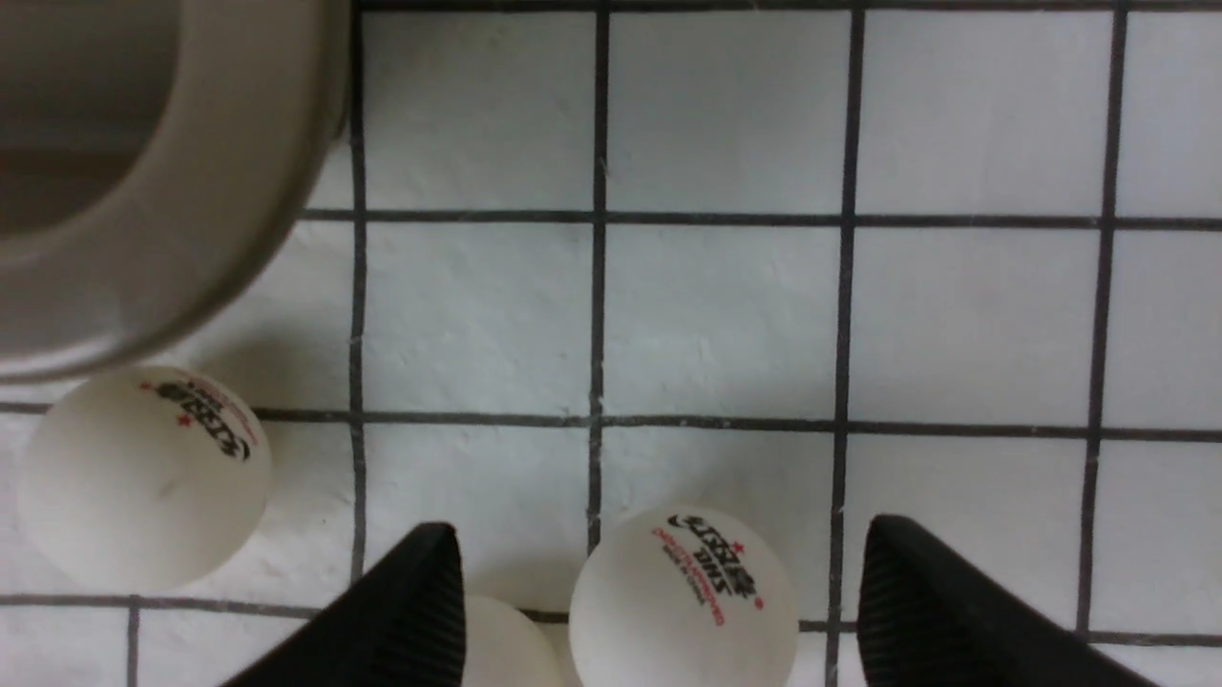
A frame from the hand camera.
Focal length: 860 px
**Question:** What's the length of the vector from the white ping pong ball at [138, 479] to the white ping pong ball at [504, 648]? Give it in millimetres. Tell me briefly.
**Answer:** About 68mm.

